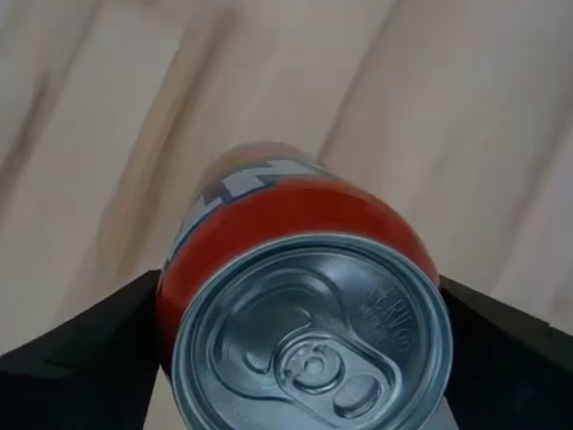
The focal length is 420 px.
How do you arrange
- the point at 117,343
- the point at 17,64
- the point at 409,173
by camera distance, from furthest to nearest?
the point at 409,173
the point at 17,64
the point at 117,343

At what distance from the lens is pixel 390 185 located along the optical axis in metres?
0.249

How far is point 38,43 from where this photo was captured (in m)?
0.201

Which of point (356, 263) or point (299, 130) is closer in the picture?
point (356, 263)

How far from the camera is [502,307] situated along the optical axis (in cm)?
8.8

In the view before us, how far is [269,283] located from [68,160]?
0.580 feet

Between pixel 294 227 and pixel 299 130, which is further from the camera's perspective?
pixel 299 130

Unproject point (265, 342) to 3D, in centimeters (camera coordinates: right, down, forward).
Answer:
(-0.4, 2.3, 7.6)

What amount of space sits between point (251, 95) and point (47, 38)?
10.5 cm

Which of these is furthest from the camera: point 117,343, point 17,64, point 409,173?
point 409,173

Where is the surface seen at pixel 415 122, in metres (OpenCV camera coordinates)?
(0.075, -0.054, 0.250)

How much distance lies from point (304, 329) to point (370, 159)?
0.182 metres

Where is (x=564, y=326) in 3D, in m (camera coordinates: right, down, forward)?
(0.186, 0.075, 0.287)

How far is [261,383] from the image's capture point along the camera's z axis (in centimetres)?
7.6

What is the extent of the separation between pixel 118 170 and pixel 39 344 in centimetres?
16.5

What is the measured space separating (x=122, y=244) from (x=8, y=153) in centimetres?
7.1

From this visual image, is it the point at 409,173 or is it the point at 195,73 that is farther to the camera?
the point at 409,173

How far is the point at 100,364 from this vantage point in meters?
0.065

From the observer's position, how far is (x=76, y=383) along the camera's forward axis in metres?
0.058

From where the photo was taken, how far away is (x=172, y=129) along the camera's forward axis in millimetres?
219

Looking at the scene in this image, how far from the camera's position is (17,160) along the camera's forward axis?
203 millimetres

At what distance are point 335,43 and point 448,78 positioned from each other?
0.235ft

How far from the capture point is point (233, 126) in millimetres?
226
